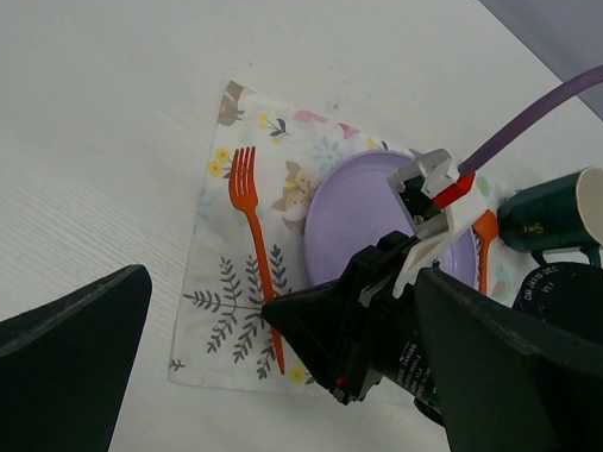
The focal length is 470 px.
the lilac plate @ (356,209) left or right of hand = right
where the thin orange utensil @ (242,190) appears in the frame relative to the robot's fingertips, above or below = above
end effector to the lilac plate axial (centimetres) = 21.5
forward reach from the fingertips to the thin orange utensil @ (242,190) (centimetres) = 19.7
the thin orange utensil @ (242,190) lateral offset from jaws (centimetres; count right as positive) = -4.5
